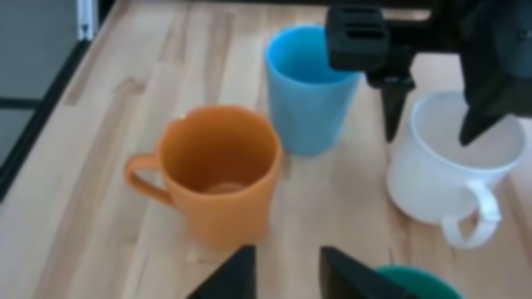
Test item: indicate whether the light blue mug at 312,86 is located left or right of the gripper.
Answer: right
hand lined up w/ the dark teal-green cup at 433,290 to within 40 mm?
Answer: no
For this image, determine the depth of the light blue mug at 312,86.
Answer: 298 mm
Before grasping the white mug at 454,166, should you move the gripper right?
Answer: yes
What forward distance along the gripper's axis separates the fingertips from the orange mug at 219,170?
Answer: 212 mm
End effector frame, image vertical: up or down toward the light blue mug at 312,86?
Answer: up
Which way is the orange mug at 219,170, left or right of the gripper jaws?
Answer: left
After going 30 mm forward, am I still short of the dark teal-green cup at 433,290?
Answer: yes
